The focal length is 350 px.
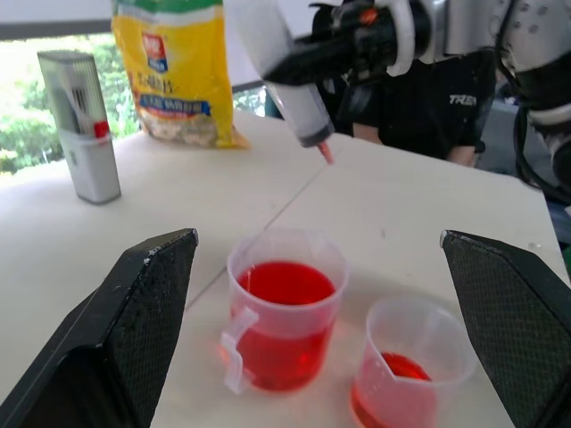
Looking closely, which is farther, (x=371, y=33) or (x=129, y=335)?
(x=371, y=33)

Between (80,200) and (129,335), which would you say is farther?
(80,200)

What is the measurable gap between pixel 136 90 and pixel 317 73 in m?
0.48

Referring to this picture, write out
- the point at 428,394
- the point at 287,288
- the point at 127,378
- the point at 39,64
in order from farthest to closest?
the point at 39,64 → the point at 287,288 → the point at 428,394 → the point at 127,378

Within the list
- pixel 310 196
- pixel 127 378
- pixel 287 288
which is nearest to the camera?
pixel 127 378

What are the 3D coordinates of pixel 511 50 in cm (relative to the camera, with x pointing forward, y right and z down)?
(25.4, 16.6, -12.3)

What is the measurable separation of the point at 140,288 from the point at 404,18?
0.27 m

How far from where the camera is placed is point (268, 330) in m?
0.25

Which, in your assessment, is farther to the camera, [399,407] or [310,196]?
[310,196]

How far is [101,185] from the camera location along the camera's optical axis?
474mm

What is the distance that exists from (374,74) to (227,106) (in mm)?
417

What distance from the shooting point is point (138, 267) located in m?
0.07

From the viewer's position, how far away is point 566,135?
0.880ft

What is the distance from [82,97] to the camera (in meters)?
0.43

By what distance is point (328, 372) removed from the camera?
12.20 inches

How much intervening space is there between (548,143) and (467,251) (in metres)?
0.27

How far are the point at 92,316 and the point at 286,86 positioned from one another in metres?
0.24

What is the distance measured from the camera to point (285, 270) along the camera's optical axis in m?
0.31

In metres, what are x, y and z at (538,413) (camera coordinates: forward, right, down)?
(0.064, 0.047, 0.037)

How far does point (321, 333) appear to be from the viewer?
0.26 metres

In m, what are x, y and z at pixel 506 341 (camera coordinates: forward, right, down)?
(0.073, 0.047, 0.026)

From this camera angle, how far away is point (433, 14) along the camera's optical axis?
256mm

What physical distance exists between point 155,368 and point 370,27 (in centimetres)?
26.4
